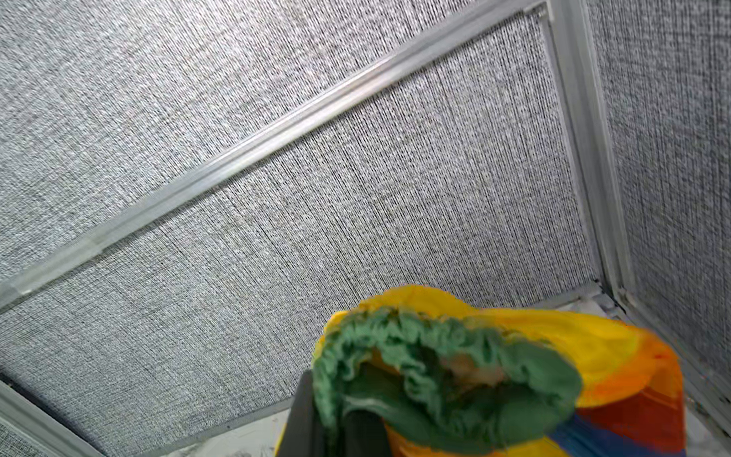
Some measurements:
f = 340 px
From the camera, how far is the spot at (292, 429)?
[A] 4.8cm
[B] 7.4cm

B

how far the spot at (183, 94) from the spot at (124, 30)
[A] 9.7cm
[B] 5.5cm

A

What depth would a depth sensor at the camera report for the spot at (518, 29)?
[A] 74.6cm
[B] 42.6cm

B

What is the Euclidean distance between the spot at (292, 429) and the spot at (730, 54)?
[A] 39.9cm
[B] 10.4cm
[C] 20.3cm

A

